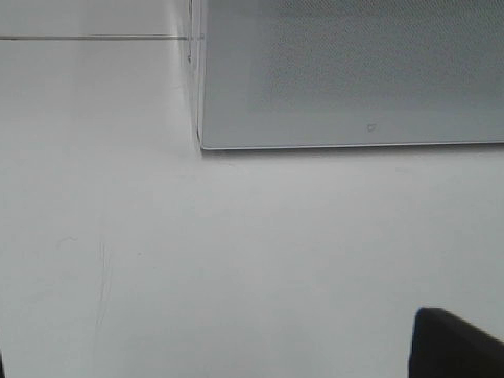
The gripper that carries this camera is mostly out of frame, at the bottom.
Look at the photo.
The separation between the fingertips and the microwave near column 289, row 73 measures 39.9 cm.
